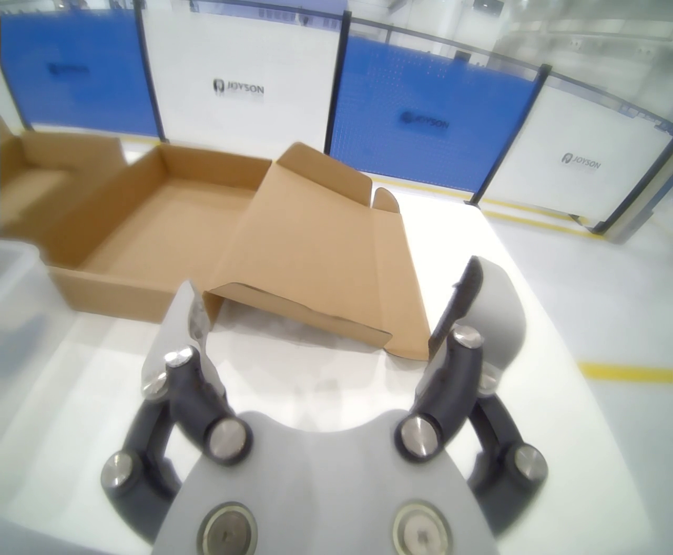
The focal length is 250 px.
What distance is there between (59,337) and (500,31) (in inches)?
104.71

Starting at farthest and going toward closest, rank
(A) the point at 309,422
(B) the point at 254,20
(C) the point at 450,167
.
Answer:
(C) the point at 450,167, (B) the point at 254,20, (A) the point at 309,422

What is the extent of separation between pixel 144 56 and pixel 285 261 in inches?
103.40

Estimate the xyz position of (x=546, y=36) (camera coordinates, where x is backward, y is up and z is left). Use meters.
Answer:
(-1.575, 1.674, -1.566)

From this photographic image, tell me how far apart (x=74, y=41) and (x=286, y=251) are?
299.0 cm

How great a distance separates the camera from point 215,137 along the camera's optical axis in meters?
2.240

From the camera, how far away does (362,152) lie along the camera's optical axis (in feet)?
7.328

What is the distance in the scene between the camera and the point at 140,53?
5.913ft

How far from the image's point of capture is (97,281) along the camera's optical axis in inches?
9.31

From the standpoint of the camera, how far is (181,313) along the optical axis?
9.6 centimetres

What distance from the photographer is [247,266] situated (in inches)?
10.93

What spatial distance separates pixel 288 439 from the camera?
6.0 centimetres

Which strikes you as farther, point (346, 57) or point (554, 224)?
point (554, 224)

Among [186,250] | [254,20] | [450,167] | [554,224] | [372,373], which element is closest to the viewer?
[372,373]

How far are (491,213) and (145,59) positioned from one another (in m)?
3.276

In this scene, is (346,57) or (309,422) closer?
(309,422)

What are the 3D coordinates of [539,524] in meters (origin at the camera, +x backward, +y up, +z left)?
(-0.199, -0.230, -0.192)

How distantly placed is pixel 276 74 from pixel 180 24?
2.453 ft

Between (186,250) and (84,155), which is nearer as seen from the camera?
(186,250)

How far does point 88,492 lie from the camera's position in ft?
0.580

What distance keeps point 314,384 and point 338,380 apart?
0.027 m

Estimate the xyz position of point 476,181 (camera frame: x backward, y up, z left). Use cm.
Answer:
(-235.4, 85.0, -142.1)

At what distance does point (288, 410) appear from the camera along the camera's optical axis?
9.57 inches
